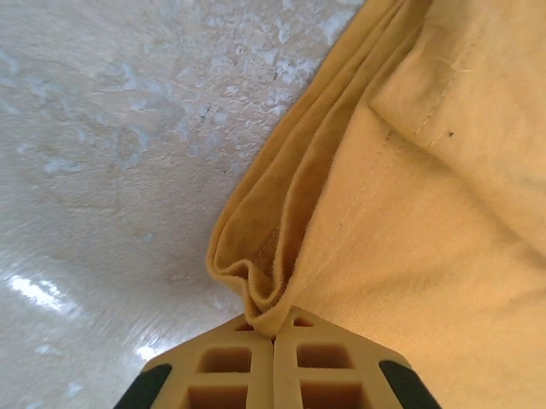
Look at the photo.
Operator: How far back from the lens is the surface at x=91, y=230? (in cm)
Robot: It's 9.5 centimetres away.
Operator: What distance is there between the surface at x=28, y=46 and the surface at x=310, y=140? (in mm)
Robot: About 80 millimetres, straight-line.
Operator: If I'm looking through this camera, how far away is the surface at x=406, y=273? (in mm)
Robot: About 119 millimetres from the camera.
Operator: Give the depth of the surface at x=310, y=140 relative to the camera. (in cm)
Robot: I'd estimate 10.2 centimetres.
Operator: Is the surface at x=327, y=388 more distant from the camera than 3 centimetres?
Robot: yep
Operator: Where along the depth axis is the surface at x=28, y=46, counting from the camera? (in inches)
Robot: I'd estimate 3.4 inches.
